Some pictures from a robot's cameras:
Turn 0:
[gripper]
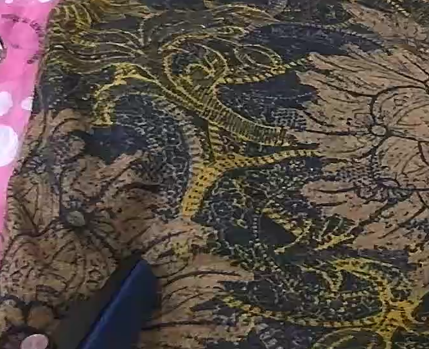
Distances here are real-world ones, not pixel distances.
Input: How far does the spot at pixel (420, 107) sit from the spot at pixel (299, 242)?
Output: approx. 8.7 cm
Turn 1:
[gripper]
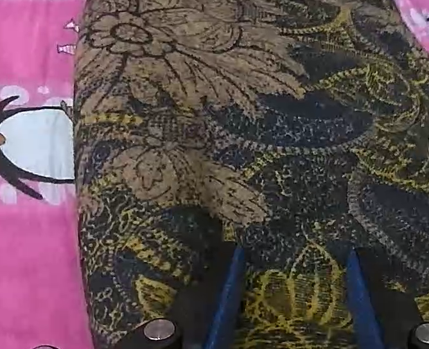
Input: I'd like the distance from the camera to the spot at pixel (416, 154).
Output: approx. 15.2 cm
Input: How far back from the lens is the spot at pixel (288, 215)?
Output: approx. 12.6 cm
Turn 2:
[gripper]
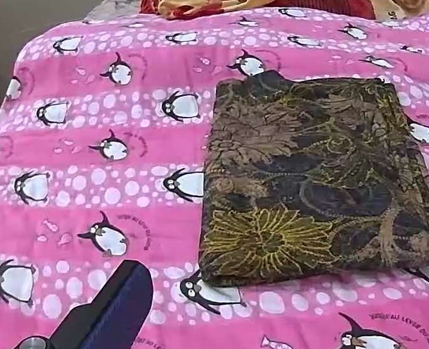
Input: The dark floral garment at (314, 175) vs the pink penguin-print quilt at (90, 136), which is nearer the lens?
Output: the dark floral garment
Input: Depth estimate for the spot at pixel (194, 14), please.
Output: approx. 68.3 cm
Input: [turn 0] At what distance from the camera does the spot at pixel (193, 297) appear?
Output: approx. 10.5 cm
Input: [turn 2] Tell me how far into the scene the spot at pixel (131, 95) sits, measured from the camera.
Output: approx. 53.9 cm
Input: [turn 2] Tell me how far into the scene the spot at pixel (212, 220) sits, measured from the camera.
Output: approx. 35.2 cm
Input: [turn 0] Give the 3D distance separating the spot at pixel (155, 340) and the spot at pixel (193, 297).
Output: approx. 1.6 cm
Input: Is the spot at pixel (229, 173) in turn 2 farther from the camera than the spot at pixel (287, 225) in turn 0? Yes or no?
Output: yes
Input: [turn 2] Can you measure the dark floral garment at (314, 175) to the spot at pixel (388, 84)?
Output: approx. 21.0 cm
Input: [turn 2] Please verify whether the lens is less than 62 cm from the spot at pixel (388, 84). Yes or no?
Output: yes
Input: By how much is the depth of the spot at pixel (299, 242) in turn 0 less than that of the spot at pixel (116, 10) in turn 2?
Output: 98.9 cm
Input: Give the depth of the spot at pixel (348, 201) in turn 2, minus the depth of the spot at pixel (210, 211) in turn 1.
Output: 22.3 cm
